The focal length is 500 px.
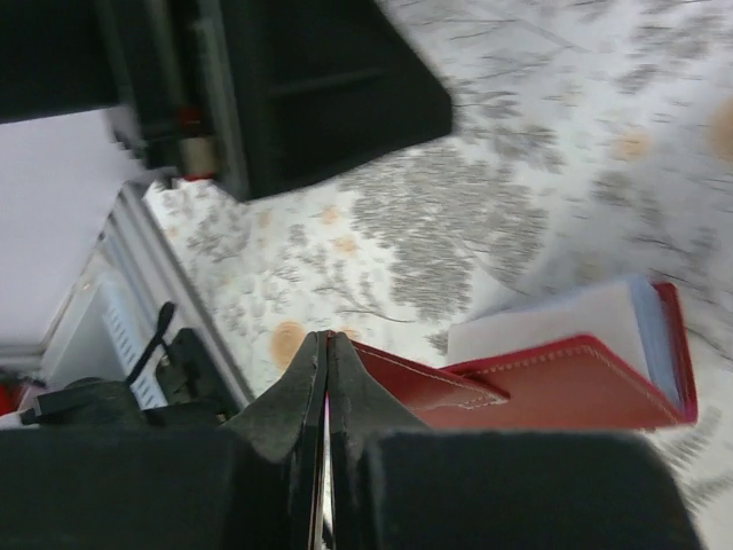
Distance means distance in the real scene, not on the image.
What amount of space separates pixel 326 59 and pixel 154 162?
0.052m

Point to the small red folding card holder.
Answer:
[574, 395]

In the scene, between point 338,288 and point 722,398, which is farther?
point 338,288

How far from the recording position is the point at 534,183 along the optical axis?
0.285 metres

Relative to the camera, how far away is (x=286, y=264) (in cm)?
38.8

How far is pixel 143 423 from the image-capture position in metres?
0.327

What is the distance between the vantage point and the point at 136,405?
333mm

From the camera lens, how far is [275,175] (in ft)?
0.386

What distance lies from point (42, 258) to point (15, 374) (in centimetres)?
17.9

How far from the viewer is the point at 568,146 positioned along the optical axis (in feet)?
0.905

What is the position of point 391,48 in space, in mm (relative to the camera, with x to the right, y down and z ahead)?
(7, -64, 141)

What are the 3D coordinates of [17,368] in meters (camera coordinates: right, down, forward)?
(-0.453, 0.121, 0.605)

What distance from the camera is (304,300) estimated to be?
1.232 feet

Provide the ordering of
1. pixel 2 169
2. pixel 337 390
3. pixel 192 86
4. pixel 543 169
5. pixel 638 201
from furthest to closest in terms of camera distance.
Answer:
pixel 2 169, pixel 543 169, pixel 638 201, pixel 192 86, pixel 337 390

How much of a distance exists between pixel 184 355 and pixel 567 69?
37.1cm

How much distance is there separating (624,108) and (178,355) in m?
0.393

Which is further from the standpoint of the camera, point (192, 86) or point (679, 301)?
point (679, 301)

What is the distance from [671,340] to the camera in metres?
0.233
